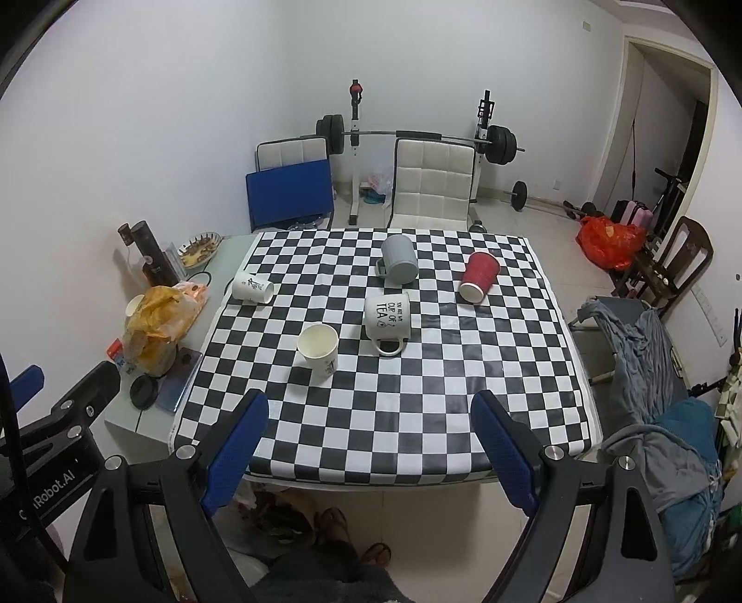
Does the small white paper cup near (253, 288) surpass 30 mm in width?
Answer:
yes
Which would the camera see as farther away: the small white paper cup near (253, 288) or the checkered table? Tell me briefly.
Answer:
the small white paper cup
If I drew a straight line from the grey mug near (400, 260) to the checkered table near (408, 418), how long would it be? [millimetres] Roughly is fine. Tell me briefly.
Answer:
I get 362 mm.
The red paper cup near (480, 276) is how far from the camera? [millimetres] Roughly is fine. Tell me briefly.
Answer:
About 653 mm from the camera.
